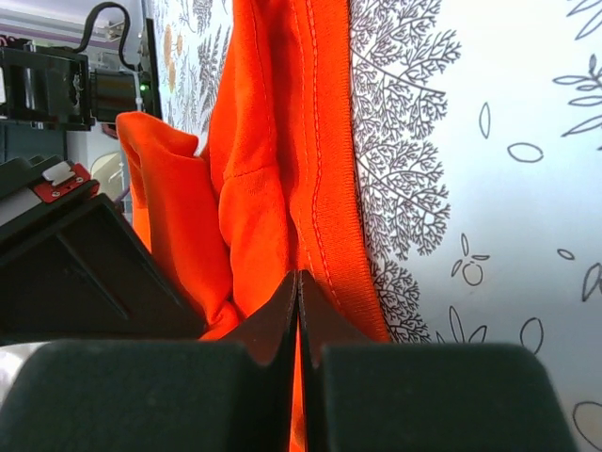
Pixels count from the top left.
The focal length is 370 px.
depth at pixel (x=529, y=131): 3 inches
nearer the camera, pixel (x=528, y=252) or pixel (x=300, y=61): Pixel (x=528, y=252)
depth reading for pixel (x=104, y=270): 6 inches
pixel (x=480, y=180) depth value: 3 inches
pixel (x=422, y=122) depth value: 4 inches
